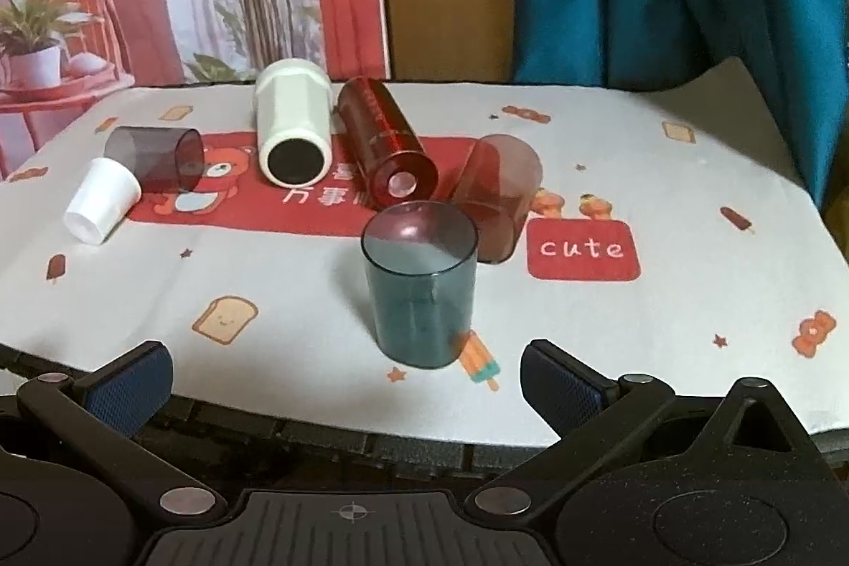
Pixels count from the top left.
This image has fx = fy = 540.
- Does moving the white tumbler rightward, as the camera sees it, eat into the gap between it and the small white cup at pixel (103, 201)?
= no
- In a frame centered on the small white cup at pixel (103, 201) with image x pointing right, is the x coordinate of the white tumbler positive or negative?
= positive
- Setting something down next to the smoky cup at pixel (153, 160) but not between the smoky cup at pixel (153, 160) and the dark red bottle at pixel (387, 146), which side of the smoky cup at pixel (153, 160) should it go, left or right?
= left
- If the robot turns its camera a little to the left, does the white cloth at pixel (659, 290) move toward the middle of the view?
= no
